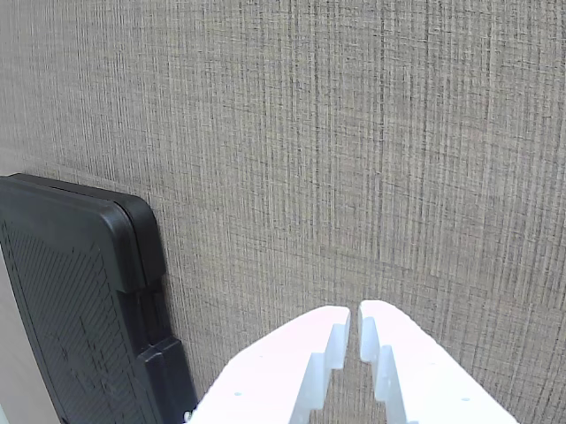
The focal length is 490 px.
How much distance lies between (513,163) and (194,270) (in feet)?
0.355

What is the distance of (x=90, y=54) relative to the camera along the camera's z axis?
0.154 m

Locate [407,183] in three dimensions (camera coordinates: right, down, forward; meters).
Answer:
(0.021, -0.006, 0.113)

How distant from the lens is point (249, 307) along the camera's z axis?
15.2cm

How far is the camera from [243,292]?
0.496 ft

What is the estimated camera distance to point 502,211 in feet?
0.342

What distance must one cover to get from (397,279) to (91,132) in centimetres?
12.4

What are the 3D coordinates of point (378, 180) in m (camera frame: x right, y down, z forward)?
(0.014, -0.007, 0.117)

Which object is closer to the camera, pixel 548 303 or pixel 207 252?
pixel 548 303

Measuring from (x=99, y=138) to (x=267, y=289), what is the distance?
0.085 m

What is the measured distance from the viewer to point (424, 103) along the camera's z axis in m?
0.104

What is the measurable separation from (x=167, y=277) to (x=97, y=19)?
9.9 centimetres

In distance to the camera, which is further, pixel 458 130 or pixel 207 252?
pixel 207 252

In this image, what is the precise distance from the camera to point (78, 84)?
0.162 metres

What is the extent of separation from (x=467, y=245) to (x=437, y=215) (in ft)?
0.034

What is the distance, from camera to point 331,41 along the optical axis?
0.363 feet

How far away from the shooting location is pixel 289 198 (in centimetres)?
13.2

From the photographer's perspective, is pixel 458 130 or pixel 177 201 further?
pixel 177 201

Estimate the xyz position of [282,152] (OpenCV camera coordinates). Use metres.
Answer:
(-0.009, -0.015, 0.128)

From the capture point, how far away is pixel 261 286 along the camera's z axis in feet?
0.481

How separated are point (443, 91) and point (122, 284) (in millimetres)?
112
